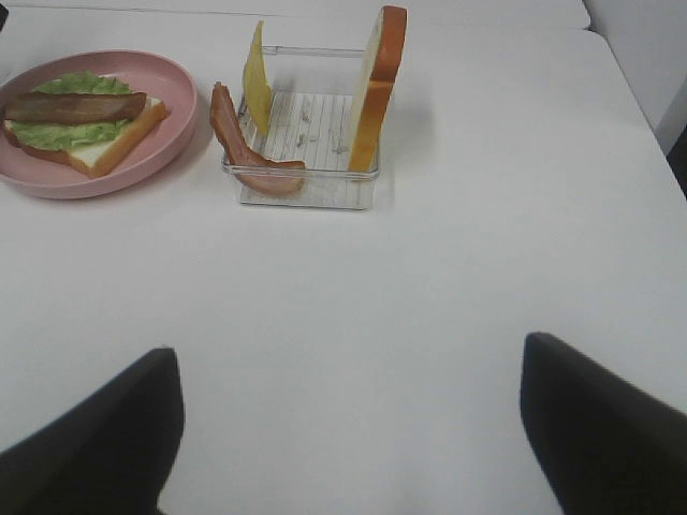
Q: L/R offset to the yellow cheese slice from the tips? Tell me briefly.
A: 7.6 centimeters to the left, roughly.
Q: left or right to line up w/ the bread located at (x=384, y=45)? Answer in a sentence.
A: For the bread located at (x=384, y=45), it's right.
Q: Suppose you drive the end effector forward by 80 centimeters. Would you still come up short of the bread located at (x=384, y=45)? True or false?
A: False.
